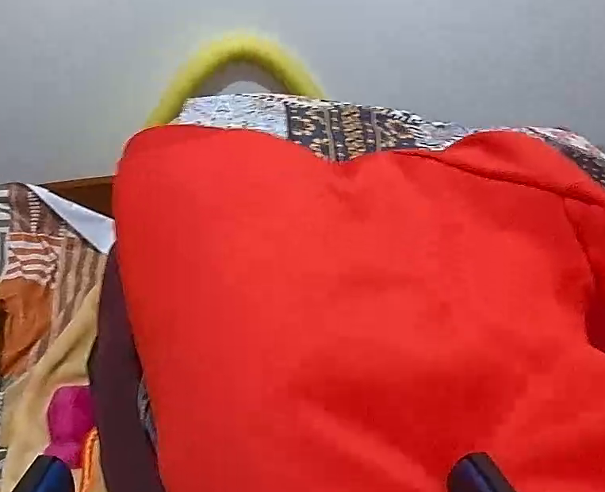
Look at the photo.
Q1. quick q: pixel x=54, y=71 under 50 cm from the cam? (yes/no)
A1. no

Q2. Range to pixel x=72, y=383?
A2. 39.7 cm

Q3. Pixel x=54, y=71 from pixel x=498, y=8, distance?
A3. 124.9 cm

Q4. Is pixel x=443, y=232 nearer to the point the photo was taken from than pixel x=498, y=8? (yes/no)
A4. yes

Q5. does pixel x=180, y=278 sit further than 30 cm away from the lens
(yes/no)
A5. no

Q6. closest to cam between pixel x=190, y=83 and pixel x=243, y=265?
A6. pixel x=243, y=265

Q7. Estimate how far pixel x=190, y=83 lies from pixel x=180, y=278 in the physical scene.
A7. 122.9 cm

